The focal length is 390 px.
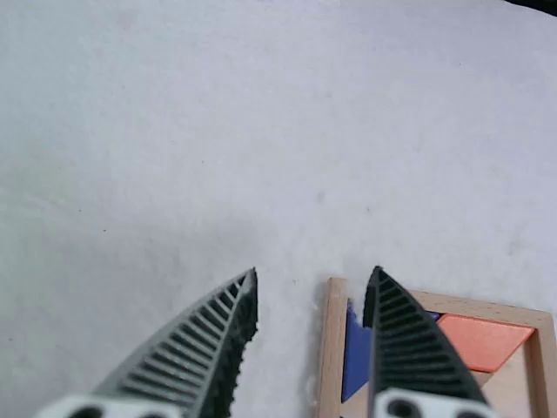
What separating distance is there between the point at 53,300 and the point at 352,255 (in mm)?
138

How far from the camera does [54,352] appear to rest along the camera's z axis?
166 mm

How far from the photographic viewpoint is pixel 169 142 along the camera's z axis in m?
0.206

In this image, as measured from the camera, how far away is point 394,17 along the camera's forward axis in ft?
0.833

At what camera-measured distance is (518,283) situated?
201 mm

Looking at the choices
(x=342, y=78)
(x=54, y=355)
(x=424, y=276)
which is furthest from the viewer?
(x=342, y=78)

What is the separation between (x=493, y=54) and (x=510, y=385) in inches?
7.70

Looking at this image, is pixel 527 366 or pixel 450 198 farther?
pixel 450 198

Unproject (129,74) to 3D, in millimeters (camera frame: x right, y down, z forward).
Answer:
(-76, -71, 217)

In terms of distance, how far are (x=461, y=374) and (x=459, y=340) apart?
0.340 ft

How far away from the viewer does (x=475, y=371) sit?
0.180 metres

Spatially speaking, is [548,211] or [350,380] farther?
[548,211]

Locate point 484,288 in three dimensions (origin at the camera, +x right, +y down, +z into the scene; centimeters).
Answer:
(10.7, 4.2, 19.8)

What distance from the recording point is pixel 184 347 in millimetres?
95

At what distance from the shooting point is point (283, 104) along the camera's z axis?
22.2 cm

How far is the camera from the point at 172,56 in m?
0.225

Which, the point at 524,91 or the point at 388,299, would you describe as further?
the point at 524,91

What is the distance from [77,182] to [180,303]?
0.255 ft

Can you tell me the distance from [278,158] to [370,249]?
0.218 ft

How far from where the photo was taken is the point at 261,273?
0.615 ft

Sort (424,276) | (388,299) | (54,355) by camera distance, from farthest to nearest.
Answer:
(424,276) → (54,355) → (388,299)

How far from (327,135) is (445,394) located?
155 millimetres

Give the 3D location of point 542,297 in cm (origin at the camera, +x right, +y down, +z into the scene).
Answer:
(13.8, 4.7, 20.0)
